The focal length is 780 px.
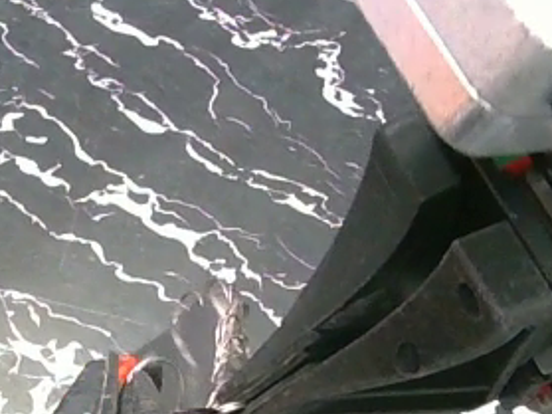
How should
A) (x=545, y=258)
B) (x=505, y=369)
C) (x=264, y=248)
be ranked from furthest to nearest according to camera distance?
1. (x=264, y=248)
2. (x=505, y=369)
3. (x=545, y=258)

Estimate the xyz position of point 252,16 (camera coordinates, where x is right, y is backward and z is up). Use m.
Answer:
(-0.017, -0.530, 0.124)

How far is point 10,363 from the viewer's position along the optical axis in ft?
1.12

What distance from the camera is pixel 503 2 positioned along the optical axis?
12.2 centimetres

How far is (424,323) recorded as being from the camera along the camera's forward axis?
0.19 meters

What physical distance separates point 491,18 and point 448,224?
0.08 metres

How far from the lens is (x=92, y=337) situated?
361mm

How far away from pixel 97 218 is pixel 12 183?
0.05 metres

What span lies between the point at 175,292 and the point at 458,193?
0.23 metres

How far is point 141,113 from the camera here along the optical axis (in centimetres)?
45.5

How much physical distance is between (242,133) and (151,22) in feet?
0.34

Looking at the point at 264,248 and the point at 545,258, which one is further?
the point at 264,248

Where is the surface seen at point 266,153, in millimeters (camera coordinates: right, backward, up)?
(-7, -459, 30)

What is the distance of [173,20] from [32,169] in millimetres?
153

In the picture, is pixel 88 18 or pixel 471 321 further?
pixel 88 18

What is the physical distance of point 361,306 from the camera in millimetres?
218

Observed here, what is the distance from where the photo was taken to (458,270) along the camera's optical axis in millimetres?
171

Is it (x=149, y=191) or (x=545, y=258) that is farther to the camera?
(x=149, y=191)

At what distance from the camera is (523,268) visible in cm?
16.6

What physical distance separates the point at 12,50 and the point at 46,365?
21.2 centimetres

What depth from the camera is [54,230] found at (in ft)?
1.28

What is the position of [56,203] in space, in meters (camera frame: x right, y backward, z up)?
(-0.116, -0.403, 0.003)

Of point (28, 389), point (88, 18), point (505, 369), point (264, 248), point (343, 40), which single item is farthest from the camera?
point (343, 40)
